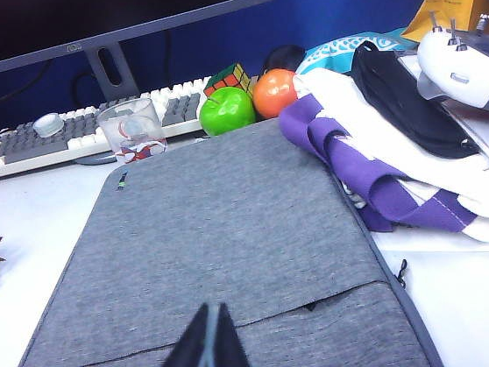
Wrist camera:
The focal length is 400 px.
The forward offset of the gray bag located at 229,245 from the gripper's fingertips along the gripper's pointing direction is 19.8 cm.
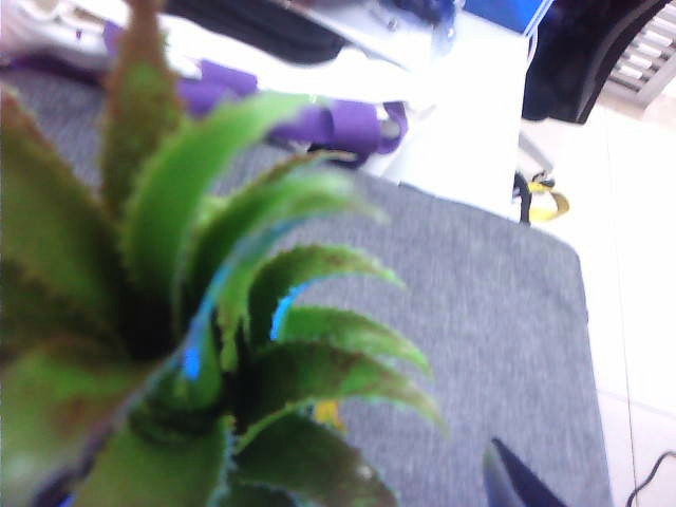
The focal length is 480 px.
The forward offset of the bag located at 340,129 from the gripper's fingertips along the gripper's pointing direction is 25.3 cm.
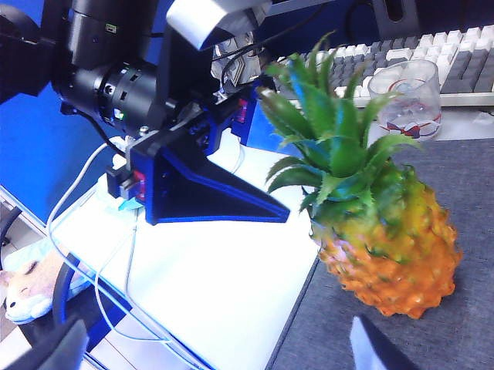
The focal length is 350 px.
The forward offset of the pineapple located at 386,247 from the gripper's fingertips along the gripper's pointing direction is 10.8 cm.
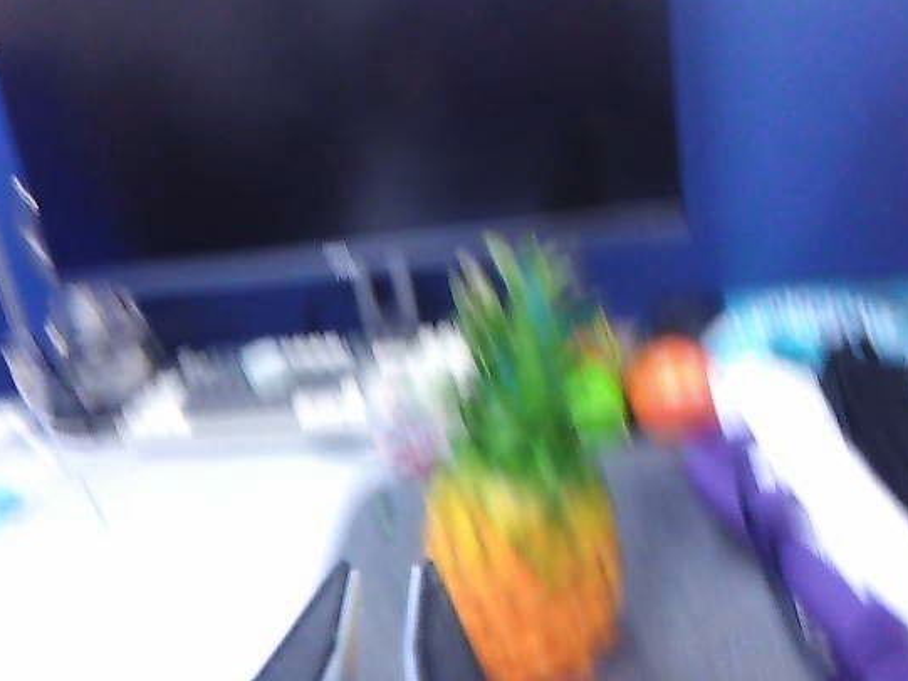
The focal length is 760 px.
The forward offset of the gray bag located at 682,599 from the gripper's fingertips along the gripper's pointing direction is 20.9 cm.
